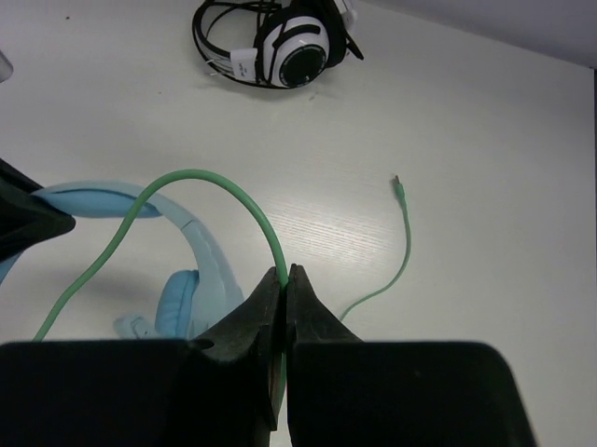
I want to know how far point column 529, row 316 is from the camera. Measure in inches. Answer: around 19.3 in
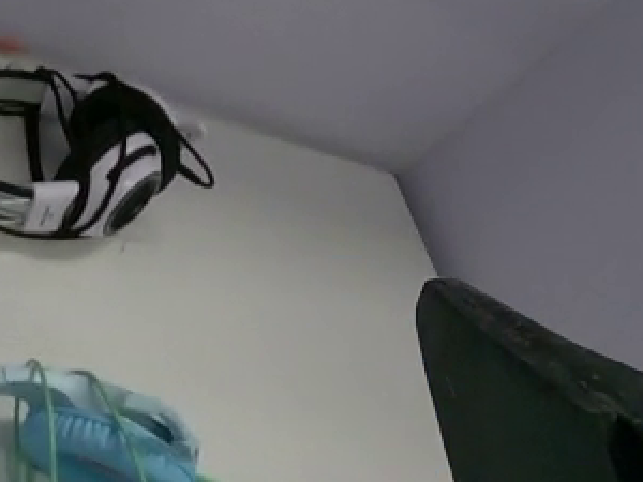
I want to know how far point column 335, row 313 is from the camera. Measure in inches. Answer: around 33.0 in
